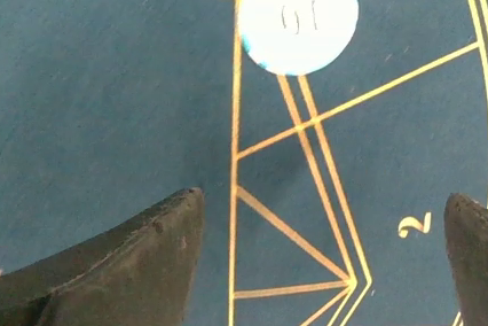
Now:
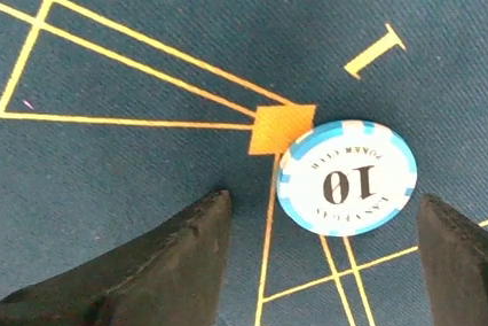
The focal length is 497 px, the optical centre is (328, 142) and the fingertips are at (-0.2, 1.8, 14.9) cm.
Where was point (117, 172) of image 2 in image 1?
[103, 12]
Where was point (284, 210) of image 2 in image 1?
[247, 54]
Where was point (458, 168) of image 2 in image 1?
[391, 10]
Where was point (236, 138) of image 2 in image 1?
out of view
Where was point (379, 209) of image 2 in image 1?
[328, 47]
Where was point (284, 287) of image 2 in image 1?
[255, 141]
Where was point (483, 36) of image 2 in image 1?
out of view
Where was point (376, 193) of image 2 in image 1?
[324, 26]
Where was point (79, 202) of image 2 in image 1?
[71, 44]
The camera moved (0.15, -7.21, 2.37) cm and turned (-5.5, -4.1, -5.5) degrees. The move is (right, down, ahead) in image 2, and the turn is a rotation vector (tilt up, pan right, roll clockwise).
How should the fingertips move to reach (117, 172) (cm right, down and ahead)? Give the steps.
In image 1: (103, 12)
Lens distortion: small
With the camera's turn undone = (103, 12) rotated by (5.5, 4.1, 5.5) degrees = (154, -55)
Shift in y = -55 − 172 = -227 px
Pixels from centre = -55 − 142 = -197 px
Depth = (focal length × move down − pixels from centre × move ahead) ÷ shift = (497 × (-7.21) − (-197) × 2.37) ÷ (-227) = (-3583.37 − (-466.89)) ÷ (-227) = -3116.48 ÷ (-227) = 13.7 cm
Right of the camera = (x − centre x) × depth ÷ focal length = (117 − 328) × 13.7 ÷ 497 = -5.8 cm
Down from the camera = (y − centre y) × depth ÷ focal length = (172 − 142) × 13.7 ÷ 497 = 0.8 cm
Offset = (right, down, depth) − fingertips = (-5.8, 0.8, 13.7) − (-0.2, 1.8, 14.9) = (-5.6, -1.0, -1.2) cm
Between the fingers? no
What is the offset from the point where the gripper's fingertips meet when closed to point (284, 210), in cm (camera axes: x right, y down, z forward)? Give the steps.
In image 1: (247, 54)
Lens distortion: small
With the camera's turn undone = (247, 54) rotated by (5.5, 4.1, 5.5) degrees = (293, -1)
Shift in y = -1 − 210 = -211 px
Pixels from centre = -1 − 142 = -143 px
Depth = (focal length × move down − pixels from centre × move ahead) ÷ shift = (497 × (-7.21) − (-143) × 2.37) ÷ (-211) = (-3583.37 − (-338.91)) ÷ (-211) = -3244.46 ÷ (-211) = 15.4 cm
Right of the camera = (x − centre x) × depth ÷ focal length = (284 − 328) × 15.4 ÷ 497 = -1.4 cm
Down from the camera = (y − centre y) × depth ÷ focal length = (210 − 142) × 15.4 ÷ 497 = 2.1 cm
Offset = (right, down, depth) − fingertips = (-1.4, 2.1, 15.4) − (-0.2, 1.8, 14.9) = (-1.2, 0.3, 0.5) cm
Between the fingers? yes
